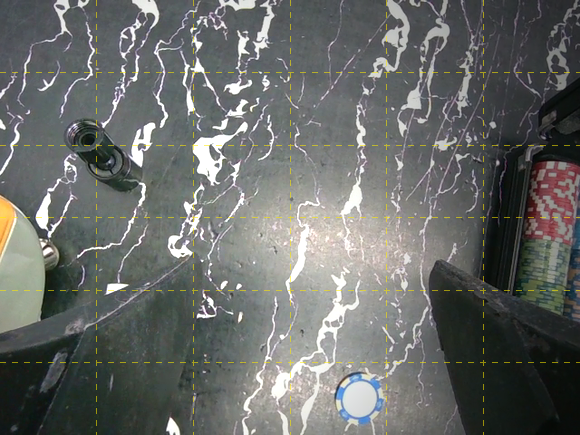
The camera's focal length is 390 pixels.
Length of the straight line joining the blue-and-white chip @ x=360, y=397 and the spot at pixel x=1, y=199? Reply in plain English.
Close to 27.7 cm.

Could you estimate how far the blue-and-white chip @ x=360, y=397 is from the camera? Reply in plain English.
31.3 cm from the camera.

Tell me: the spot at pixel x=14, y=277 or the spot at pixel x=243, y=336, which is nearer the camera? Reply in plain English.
The spot at pixel x=14, y=277 sits closer.

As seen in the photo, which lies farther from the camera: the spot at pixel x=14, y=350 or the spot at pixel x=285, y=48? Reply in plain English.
My answer is the spot at pixel x=285, y=48.

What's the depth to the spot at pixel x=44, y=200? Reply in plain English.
Close to 31.1 cm.

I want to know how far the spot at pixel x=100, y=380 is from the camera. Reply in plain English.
Looks like 8.5 cm.

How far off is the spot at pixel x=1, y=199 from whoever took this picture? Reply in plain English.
Estimated at 21.0 cm.

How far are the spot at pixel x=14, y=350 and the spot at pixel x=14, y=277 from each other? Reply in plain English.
approx 19.6 cm

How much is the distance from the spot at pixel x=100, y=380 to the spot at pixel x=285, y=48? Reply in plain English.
I get 31.8 cm.

